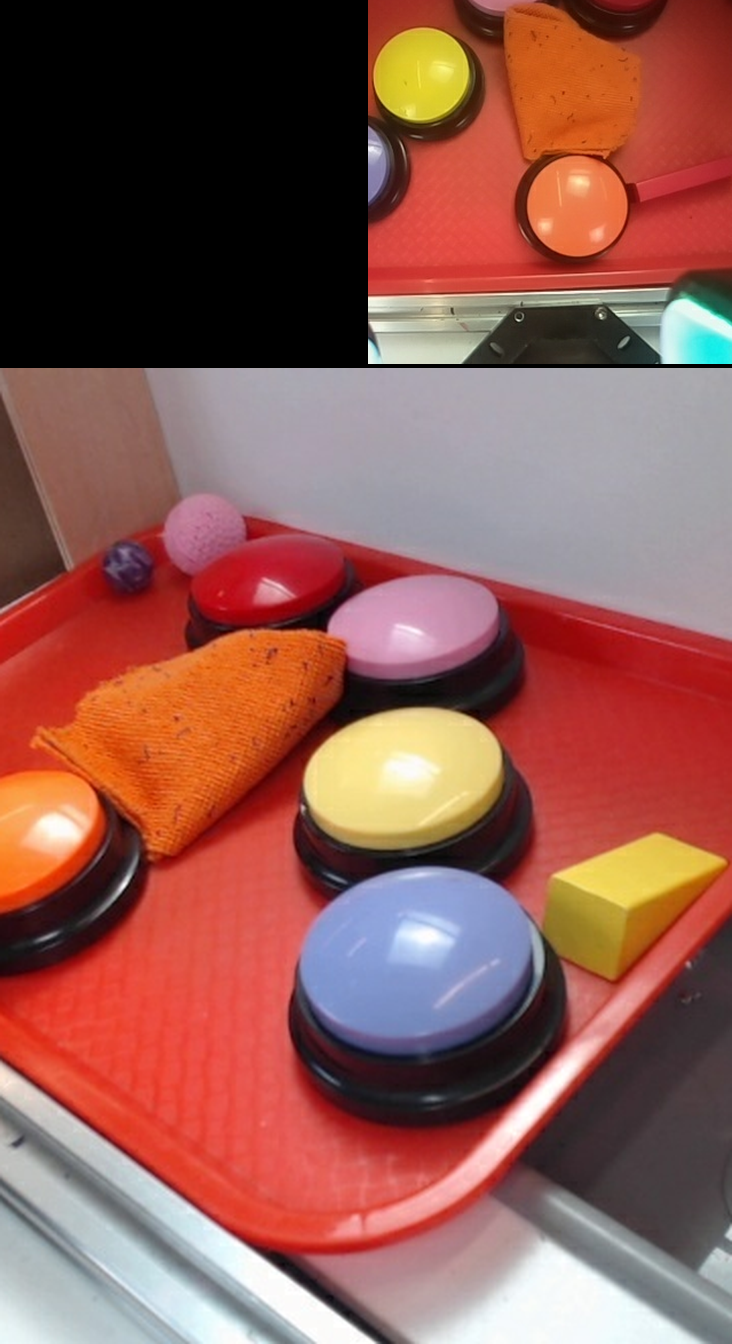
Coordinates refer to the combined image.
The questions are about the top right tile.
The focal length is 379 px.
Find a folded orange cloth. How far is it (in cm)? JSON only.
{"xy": [568, 84], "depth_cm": 26.9}
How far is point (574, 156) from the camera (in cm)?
26.8
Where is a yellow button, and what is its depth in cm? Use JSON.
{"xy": [424, 75], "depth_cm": 26.5}
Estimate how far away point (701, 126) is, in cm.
30.5
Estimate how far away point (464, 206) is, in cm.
29.4
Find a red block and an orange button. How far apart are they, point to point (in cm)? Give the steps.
Red block: pixel (690, 179), depth ≈ 27.5 cm
Orange button: pixel (573, 205), depth ≈ 26.4 cm
Gap across the image ≈ 8.9 cm
Depth gap = 27.5 - 26.4 = 1.1 cm
Distance = √(gap across the image² + depth gap²) = √(8.9² + 1.1²) = 9.0 cm
